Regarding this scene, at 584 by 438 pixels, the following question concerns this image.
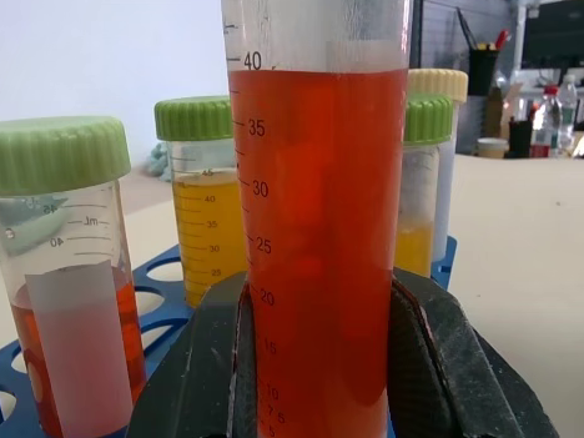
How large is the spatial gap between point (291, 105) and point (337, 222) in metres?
0.02

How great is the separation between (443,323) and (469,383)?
0.01 m

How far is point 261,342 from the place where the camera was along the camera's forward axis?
0.09m

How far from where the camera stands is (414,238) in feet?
0.51

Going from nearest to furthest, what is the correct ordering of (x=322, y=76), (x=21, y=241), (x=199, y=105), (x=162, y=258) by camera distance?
(x=322, y=76) < (x=21, y=241) < (x=199, y=105) < (x=162, y=258)

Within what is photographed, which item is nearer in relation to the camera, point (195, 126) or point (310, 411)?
point (310, 411)

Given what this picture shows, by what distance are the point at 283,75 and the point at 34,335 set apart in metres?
0.09

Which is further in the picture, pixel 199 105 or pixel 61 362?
pixel 199 105

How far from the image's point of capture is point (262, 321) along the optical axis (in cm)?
8.6

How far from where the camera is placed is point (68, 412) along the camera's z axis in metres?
0.12

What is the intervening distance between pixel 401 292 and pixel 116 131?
71 mm

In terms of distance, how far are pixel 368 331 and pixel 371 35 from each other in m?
0.05

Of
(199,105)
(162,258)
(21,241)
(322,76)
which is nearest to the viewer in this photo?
(322,76)

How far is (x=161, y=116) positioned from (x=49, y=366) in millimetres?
89

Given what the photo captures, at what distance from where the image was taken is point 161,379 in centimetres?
6.6

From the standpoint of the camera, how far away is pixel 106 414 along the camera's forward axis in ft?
0.39

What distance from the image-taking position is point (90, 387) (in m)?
0.12

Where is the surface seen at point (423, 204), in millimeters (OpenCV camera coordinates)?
(40, -4, 154)

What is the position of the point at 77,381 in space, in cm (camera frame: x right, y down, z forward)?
(-5.1, 3.9, 11.3)

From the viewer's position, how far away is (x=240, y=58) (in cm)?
7.6

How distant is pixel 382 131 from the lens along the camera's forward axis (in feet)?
0.24

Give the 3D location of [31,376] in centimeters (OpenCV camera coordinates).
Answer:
(-6.4, 3.9, 11.6)

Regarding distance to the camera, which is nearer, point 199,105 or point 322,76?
point 322,76
